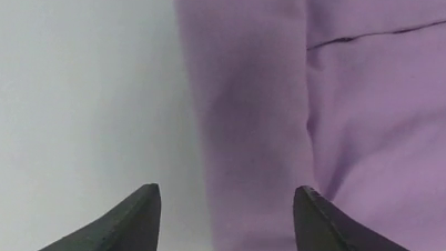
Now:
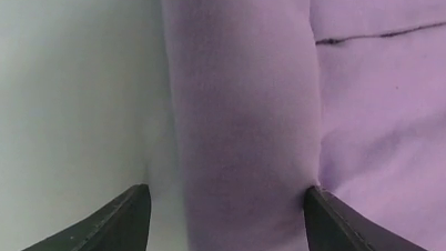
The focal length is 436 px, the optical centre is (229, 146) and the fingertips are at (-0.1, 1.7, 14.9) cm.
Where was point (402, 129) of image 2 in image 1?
[422, 115]
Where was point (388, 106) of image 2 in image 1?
[404, 94]
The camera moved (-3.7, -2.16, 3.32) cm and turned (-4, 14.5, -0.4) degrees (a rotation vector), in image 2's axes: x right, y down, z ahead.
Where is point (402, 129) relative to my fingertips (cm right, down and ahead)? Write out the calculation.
In image 1: (422, 115)
Lens distortion: small
With the camera's turn undone = (422, 115) rotated by (4, -14.5, 0.4) degrees = (302, 88)
Disparity in x = 302 - 402 = -100 px
Pixels from centre = 302 - 229 = 73 px
Depth = (focal length * move right - pixels from centre * move ahead) / disparity = (436 * (-3.7) - 73 * 3.32) / (-100) = (-1613.2 - 242.36) / (-100) = -1855.56 / (-100) = 18.6 cm
Right of the camera = (x - centre x) * depth / focal length = (402 - 229) * 18.6 / 436 = 7.4 cm
Down from the camera = (y - centre y) * depth / focal length = (129 - 146) * 18.6 / 436 = -0.7 cm
Offset = (right, down, depth) - fingertips = (7.4, -0.7, 18.6) - (-0.1, 1.7, 14.9) = (7.5, -2.4, 3.7) cm
Is that point where the fingertips would close? no
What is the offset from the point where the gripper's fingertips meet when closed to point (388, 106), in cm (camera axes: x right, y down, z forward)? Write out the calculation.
In image 1: (404, 94)
Lens distortion: small
With the camera's turn undone = (404, 94) rotated by (4, -14.5, 0.4) degrees = (287, 68)
Disparity in x = 287 - 388 = -101 px
Pixels from centre = 287 - 229 = 58 px
Depth = (focal length * move right - pixels from centre * move ahead) / disparity = (436 * (-3.7) - 58 * 3.32) / (-101) = (-1613.2 - 192.56) / (-101) = -1805.76 / (-101) = 17.9 cm
Right of the camera = (x - centre x) * depth / focal length = (388 - 229) * 17.9 / 436 = 6.5 cm
Down from the camera = (y - centre y) * depth / focal length = (106 - 146) * 17.9 / 436 = -1.6 cm
Offset = (right, down, depth) - fingertips = (6.5, -1.6, 17.9) - (-0.1, 1.7, 14.9) = (6.6, -3.3, 3.0) cm
Is that point where the fingertips would close? no
